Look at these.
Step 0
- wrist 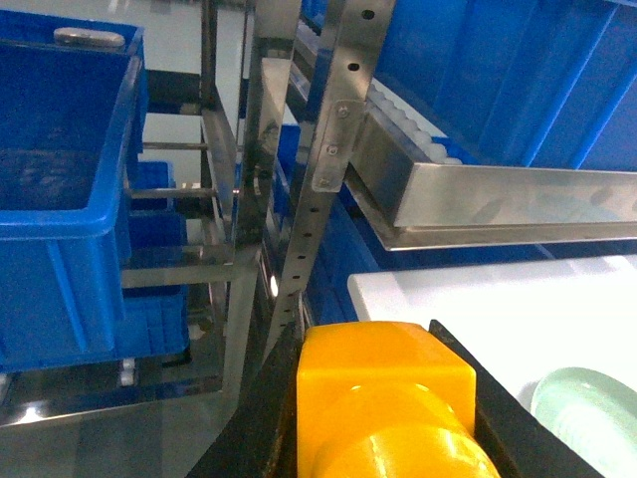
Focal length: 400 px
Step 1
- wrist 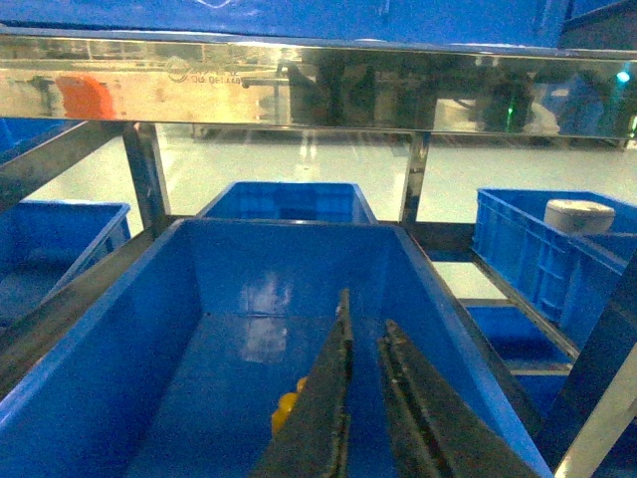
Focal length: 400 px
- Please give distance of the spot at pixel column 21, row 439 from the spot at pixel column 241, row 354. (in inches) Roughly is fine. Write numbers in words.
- thirteen inches
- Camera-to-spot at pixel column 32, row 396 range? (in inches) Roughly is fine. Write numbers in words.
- eleven inches
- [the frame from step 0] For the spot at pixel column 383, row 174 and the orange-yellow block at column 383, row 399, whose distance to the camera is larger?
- the spot at pixel column 383, row 174
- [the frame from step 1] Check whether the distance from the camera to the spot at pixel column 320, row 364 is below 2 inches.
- no
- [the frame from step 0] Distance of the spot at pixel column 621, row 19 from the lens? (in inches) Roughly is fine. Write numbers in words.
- thirteen inches
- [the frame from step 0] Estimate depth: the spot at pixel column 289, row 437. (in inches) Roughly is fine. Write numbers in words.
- three inches
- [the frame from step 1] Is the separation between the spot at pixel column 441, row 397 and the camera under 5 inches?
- yes
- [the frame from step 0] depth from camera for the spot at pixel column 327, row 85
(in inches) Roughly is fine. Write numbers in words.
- seventeen inches
